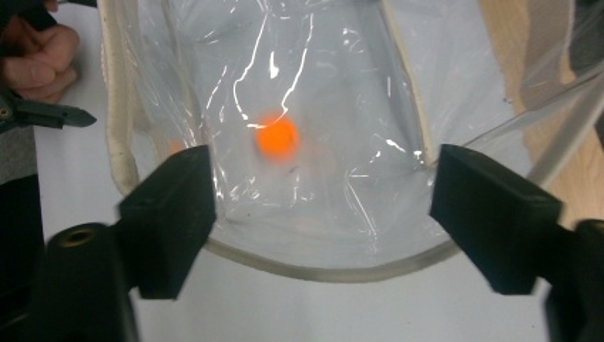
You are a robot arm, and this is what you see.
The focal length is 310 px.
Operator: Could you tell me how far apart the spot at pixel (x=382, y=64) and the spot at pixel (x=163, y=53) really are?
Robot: 23.5 cm
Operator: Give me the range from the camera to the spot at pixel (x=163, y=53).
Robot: 32.8 cm
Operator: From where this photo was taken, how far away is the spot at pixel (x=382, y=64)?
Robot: 33.3 cm
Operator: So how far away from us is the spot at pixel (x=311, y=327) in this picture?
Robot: 29.2 cm
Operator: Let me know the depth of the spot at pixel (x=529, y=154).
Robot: 32.2 cm
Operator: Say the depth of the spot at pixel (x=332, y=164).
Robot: 31.6 cm
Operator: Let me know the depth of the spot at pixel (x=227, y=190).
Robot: 31.1 cm
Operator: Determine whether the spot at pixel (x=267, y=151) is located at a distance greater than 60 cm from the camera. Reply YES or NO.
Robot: NO
